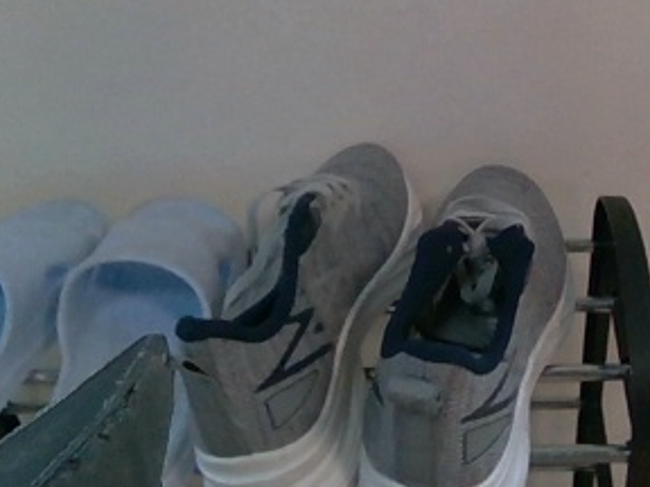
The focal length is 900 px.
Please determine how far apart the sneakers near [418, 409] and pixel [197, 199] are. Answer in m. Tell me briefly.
Around 0.312m.
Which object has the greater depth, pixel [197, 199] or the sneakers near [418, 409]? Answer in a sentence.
Pixel [197, 199] is more distant.
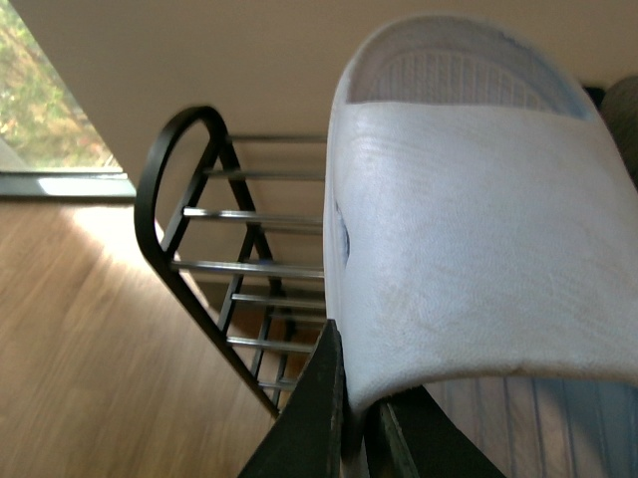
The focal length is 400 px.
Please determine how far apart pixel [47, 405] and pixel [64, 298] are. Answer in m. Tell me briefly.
Around 0.271m.
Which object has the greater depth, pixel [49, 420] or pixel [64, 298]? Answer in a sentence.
Pixel [64, 298] is more distant.
